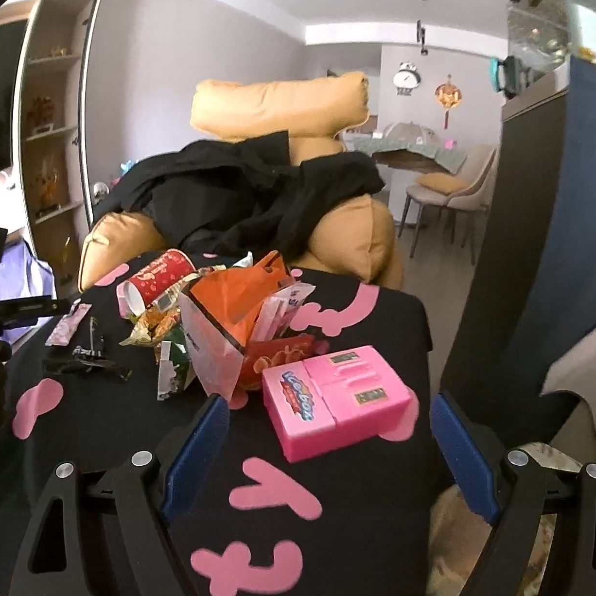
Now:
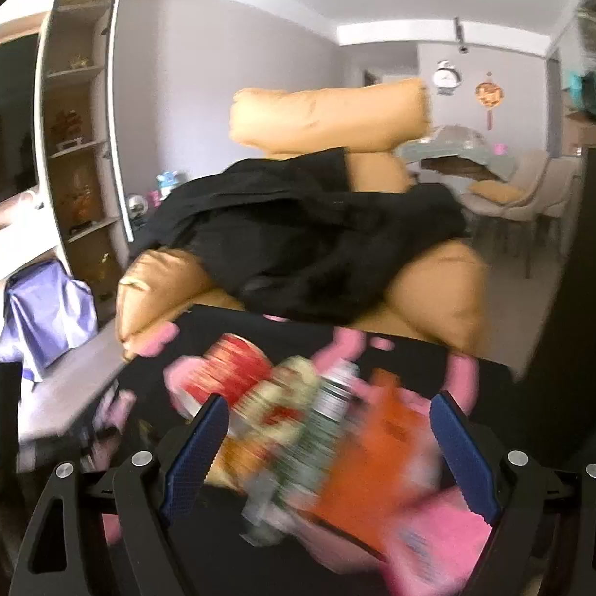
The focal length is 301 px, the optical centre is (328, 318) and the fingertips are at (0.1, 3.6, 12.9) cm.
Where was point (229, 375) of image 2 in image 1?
[163, 272]
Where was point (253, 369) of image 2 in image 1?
[181, 269]
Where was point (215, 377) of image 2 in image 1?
[152, 272]
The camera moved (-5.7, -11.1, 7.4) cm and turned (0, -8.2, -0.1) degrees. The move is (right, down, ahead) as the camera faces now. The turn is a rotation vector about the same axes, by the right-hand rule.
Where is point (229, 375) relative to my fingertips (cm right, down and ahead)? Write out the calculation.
Match in image 1: (163, 272)
Lens distortion: too large to triangulate
Depth by eye ≈ 27.2 cm
Right of the camera ≈ -9.4 cm
Down from the camera ≈ 5.4 cm
Offset = (right, down, depth) - fingertips = (-9.4, 5.4, 27.2) - (0.1, 3.6, 12.9) = (-9.5, 1.8, 14.3) cm
Would the fingertips close on that exact spot? no
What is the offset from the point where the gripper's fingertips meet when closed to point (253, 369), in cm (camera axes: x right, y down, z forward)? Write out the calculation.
Match in image 1: (181, 269)
Lens distortion: too large to triangulate
Depth by eye ≈ 28.4 cm
Right of the camera ≈ -7.3 cm
Down from the camera ≈ 5.0 cm
Offset = (right, down, depth) - fingertips = (-7.3, 5.0, 28.4) - (0.1, 3.6, 12.9) = (-7.4, 1.4, 15.5) cm
Would the fingertips close on that exact spot? no
